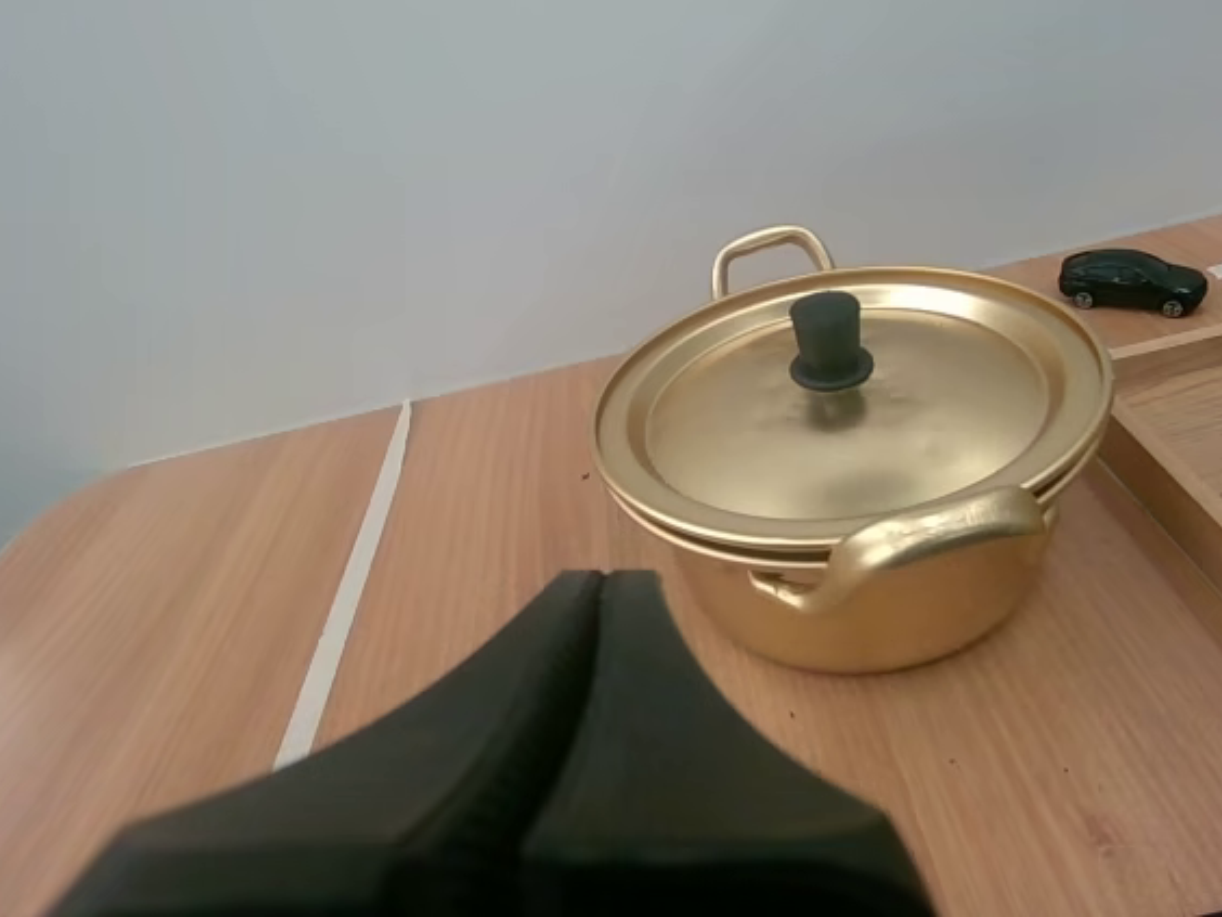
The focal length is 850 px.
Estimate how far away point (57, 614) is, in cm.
39.4
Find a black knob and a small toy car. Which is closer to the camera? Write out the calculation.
Black knob: at (828, 341), depth ≈ 27.0 cm
Small toy car: at (1129, 278), depth ≈ 41.9 cm
Comparison: 27.0 < 41.9
Closer: black knob
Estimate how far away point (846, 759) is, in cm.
24.9
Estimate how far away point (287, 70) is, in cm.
40.5
